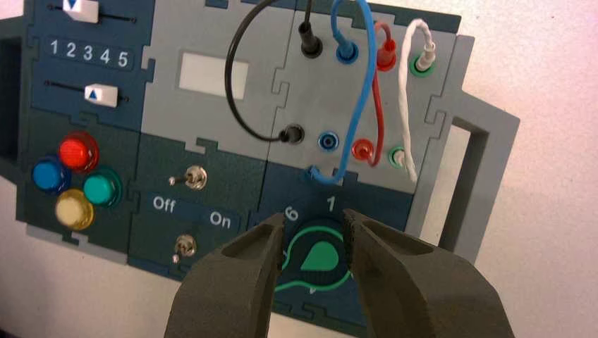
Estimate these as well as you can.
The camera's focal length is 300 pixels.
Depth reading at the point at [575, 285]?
25.8 centimetres
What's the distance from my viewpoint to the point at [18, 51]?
24.2 centimetres
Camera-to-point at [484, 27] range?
24.5 centimetres
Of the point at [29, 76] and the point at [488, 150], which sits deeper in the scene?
the point at [29, 76]
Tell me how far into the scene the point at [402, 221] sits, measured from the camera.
19.4 centimetres
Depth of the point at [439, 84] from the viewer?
17.9 centimetres
